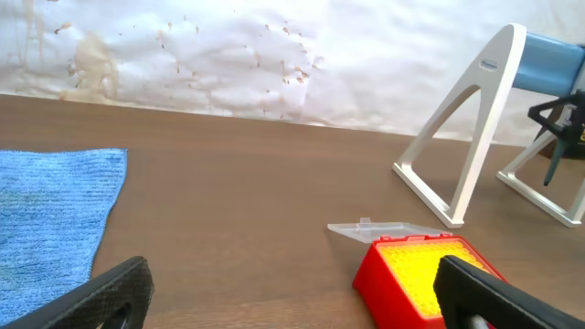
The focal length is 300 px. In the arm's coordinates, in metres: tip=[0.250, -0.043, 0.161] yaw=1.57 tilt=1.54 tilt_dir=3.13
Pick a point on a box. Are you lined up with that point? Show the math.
Box: pixel (411, 269)
Going straight down, the gripper lands: below the image
Gap right in the image ≈ 0.137 m
Gap up in the image ≈ 0.133 m
Image right, in the arm's axes = (cos(yaw), sin(yaw)) = (cos(1.57), sin(1.57)) = (0.001, 1.000)
Image up, in the arm's axes = (-sin(yaw), cos(yaw)) = (-1.000, 0.001)
Move = gap right · image right + gap up · image up = 0.137 · (0.001, 1.000) + 0.133 · (-1.000, 0.001) = (-0.133, 0.137) m
Goal = tip + move = (0.250, -0.043) + (-0.133, 0.137) = (0.117, 0.094) m
Length of the move = √((-0.133)² + 0.137²) = 0.191 m
Lined up (within 0.02 m)? 0.191 ≥ 0.02, so no
